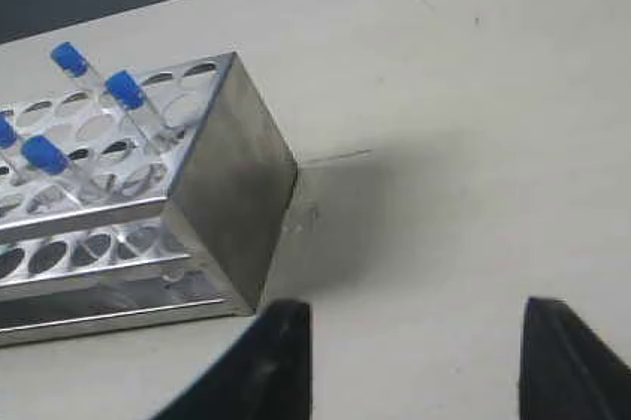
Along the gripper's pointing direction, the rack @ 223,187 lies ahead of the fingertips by 22.6 centimeters.
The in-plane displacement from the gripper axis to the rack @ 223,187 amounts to 9.2 centimeters to the left and 6.7 centimeters down.
